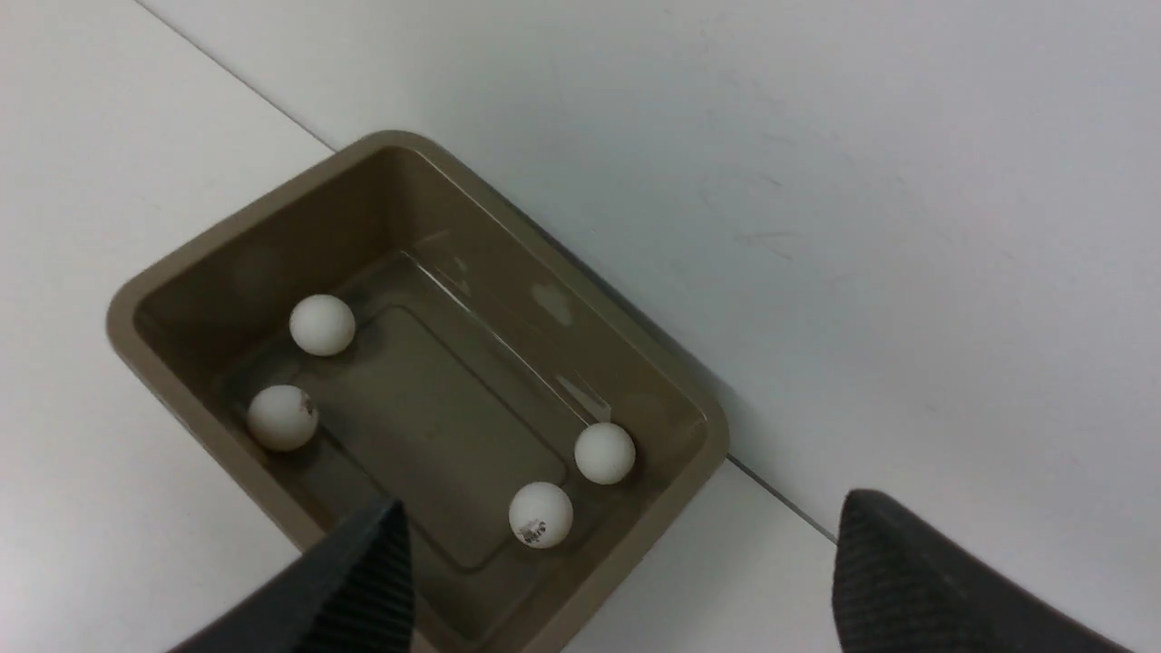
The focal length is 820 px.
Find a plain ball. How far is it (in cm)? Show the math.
Pixel: (320, 316)
Edge pixels: (322, 295), (322, 355)
Span in the image = 355 − 295 = 60 px
Physical span ≈ 4.0 cm
Distance from the camera = focal length × physical span ÷ span in the image = 820 × 4.0 ÷ 60 = 54.7 cm
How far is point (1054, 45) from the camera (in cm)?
27.9
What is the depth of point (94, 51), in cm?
63.8
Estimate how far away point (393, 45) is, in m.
0.51
